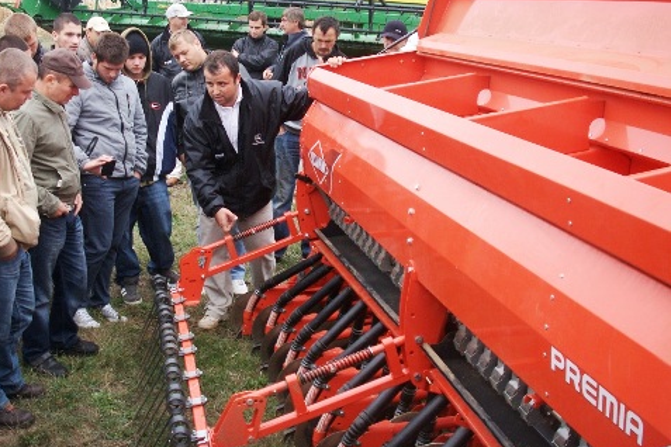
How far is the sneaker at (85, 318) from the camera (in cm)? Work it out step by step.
Opposite edges: (74, 322), (99, 322)
Real span across the line of sight ≈ 15.2 cm
Apparent span = 99 - 74 = 25 px
Focal length ≈ 830 px
Depth = focal length * real span / apparent span = 830 * 15.2 / 25 = 504.6 cm
